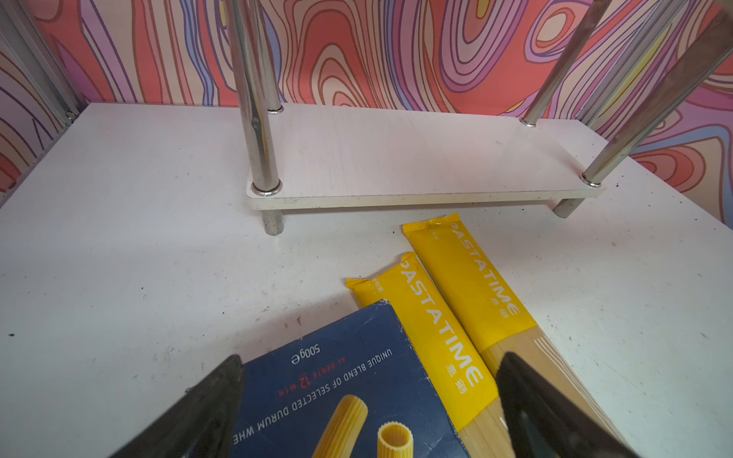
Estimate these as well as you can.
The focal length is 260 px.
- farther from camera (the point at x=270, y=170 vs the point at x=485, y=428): the point at x=270, y=170
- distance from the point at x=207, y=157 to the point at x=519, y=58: 0.69 metres
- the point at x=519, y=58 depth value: 0.60 metres
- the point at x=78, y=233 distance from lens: 0.28 metres
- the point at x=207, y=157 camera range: 0.39 metres
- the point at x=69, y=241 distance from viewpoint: 0.27 metres
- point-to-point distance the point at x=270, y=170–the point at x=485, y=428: 0.28 metres
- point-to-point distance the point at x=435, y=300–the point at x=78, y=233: 0.39 metres
